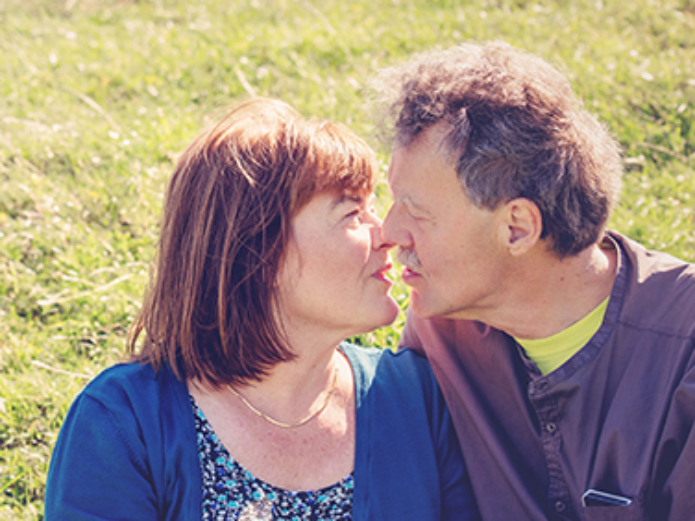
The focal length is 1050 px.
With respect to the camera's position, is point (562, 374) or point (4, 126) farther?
point (4, 126)

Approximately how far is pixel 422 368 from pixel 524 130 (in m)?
0.80

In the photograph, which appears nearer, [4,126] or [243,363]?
[243,363]

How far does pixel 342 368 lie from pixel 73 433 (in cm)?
88

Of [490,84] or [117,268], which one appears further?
[117,268]

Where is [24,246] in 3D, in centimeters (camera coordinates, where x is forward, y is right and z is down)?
(612, -193, -8)

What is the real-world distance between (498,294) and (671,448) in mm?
594

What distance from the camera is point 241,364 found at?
3.04m

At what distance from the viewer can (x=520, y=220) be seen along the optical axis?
9.99ft

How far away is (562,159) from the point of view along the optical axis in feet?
9.96

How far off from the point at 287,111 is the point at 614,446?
1.28 meters

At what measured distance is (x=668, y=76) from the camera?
807 centimetres

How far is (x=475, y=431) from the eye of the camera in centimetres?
318

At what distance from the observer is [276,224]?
3030mm

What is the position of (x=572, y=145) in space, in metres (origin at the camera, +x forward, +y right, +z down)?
(3.07, 0.61, -0.32)

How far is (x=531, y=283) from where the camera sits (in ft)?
10.3

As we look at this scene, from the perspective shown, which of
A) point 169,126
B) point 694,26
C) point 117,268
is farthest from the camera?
point 694,26

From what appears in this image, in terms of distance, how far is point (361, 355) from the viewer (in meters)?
3.35

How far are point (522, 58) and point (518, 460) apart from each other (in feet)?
3.78

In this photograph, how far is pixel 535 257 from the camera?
3.11 m

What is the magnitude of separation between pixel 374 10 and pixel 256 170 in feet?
28.0

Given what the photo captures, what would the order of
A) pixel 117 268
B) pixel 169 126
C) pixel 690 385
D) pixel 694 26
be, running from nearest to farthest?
pixel 690 385
pixel 117 268
pixel 169 126
pixel 694 26

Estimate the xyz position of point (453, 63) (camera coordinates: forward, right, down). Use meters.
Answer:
(3.07, 0.29, -0.56)
